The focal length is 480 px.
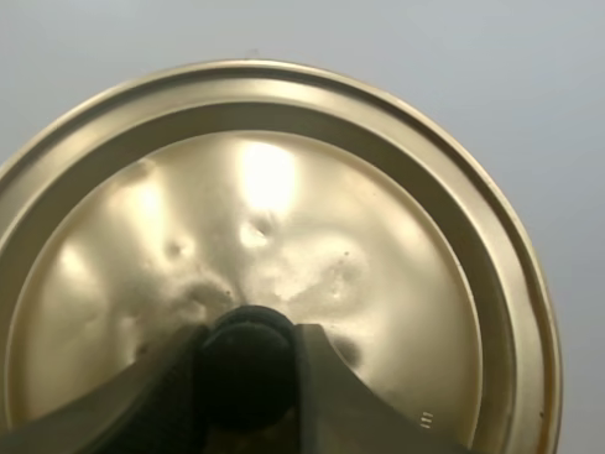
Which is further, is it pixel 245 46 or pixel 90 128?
pixel 245 46

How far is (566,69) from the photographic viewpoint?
30.4cm

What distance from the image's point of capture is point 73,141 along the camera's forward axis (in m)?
0.154

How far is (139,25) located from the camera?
34.1 centimetres

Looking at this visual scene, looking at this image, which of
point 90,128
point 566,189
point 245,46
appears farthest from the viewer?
point 245,46

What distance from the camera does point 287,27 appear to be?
1.083ft

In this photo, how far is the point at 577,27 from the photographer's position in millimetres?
311

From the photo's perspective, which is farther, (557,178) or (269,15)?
(269,15)

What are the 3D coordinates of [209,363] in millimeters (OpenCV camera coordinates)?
(-23, 33, 117)

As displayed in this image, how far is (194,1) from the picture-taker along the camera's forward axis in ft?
1.117

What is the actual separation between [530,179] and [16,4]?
37.7 centimetres

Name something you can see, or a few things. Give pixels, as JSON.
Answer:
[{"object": "lid", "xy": [259, 213]}]

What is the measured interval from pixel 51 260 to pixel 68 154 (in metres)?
0.035

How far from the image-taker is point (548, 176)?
28.5 cm

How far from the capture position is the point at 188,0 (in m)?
0.341

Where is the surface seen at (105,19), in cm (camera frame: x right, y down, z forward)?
(-14.2, -15.0, 34.4)

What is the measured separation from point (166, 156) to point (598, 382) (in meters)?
0.242

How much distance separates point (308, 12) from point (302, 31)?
1.5 centimetres
